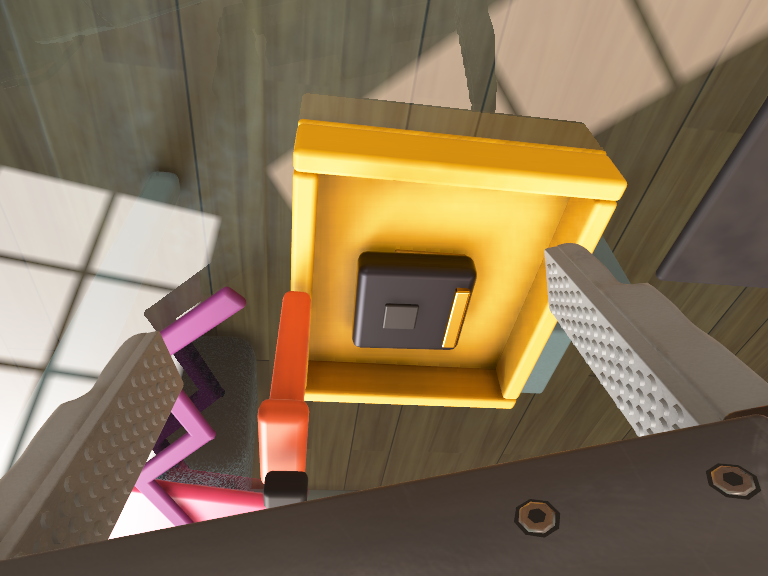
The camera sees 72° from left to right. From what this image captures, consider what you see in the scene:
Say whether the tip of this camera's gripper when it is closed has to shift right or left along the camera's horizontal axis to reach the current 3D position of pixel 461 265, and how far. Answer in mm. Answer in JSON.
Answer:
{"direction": "right", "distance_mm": 39}

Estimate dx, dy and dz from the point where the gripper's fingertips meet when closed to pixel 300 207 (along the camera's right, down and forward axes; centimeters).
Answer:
(-1.9, -3.6, 2.0)

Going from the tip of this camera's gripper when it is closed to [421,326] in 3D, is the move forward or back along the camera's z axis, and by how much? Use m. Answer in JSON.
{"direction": "forward", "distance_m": 0.071}

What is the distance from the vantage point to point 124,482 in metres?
0.119

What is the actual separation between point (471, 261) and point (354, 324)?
0.184 feet

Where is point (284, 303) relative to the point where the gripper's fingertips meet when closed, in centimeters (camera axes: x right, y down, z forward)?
(-2.7, -0.4, 3.3)

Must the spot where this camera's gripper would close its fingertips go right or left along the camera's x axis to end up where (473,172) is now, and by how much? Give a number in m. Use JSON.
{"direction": "right", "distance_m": 0.037}

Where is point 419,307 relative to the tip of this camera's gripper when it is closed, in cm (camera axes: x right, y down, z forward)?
(2.3, -0.1, 6.3)

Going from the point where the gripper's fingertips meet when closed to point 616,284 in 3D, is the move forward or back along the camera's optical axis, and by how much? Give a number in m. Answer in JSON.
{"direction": "back", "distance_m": 0.034}

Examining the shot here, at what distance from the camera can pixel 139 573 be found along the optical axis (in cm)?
6.0

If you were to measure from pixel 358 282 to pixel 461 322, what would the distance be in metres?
0.047

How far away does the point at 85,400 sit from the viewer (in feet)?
0.399

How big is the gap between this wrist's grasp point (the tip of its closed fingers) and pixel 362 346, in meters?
0.080

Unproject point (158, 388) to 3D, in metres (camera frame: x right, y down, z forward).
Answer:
(-0.061, 0.027, 0.142)

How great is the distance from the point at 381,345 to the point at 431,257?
0.047 meters

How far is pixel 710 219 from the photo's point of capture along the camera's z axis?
0.671 feet

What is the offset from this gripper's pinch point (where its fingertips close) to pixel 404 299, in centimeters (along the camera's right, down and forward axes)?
(1.6, -0.4, 6.0)

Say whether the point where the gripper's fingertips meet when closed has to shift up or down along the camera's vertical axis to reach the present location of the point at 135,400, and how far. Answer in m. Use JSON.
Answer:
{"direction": "down", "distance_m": 0.019}

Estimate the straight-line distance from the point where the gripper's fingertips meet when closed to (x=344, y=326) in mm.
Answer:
90

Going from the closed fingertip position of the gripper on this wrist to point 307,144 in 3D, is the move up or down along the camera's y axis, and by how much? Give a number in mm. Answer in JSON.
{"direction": "up", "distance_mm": 53}
